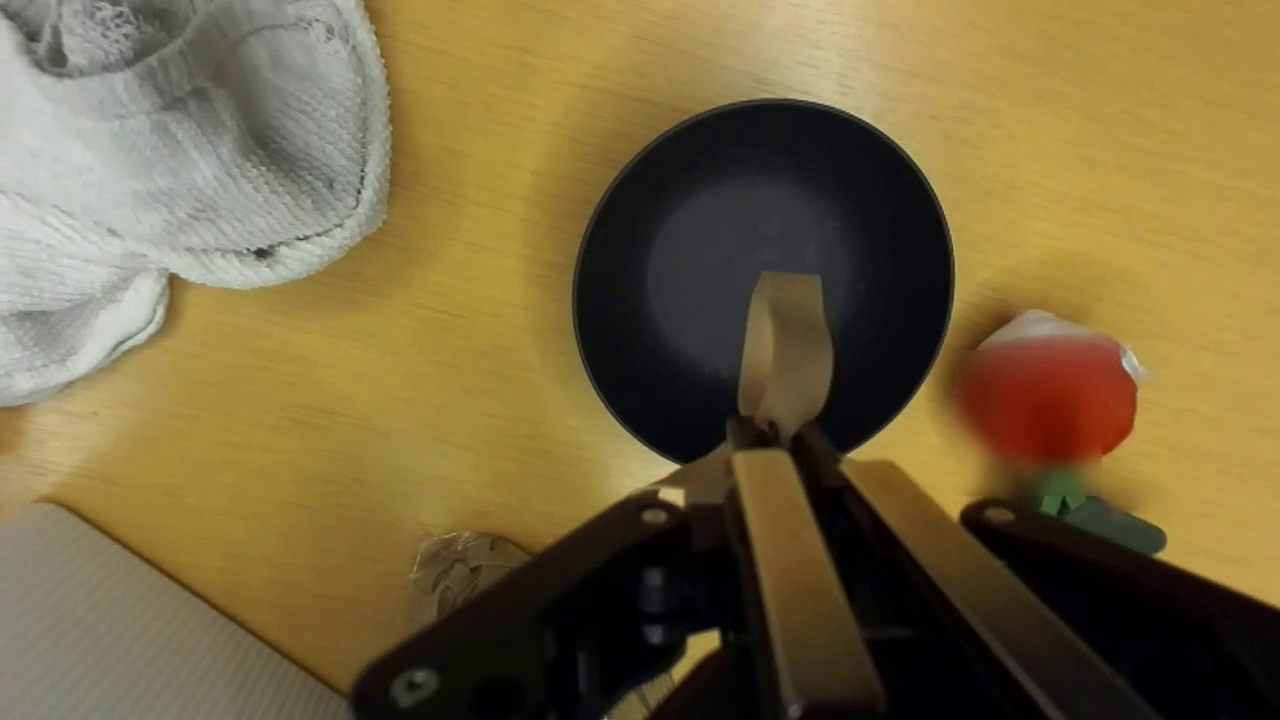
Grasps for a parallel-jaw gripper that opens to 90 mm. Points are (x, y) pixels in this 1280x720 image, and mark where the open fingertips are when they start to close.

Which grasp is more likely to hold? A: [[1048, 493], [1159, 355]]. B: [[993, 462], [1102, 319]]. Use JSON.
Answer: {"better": "B", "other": "slips"}

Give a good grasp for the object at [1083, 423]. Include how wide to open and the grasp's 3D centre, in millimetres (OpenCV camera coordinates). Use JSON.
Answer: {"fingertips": [[993, 463], [1103, 319]], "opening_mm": 90, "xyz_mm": [208, 15, 378]}

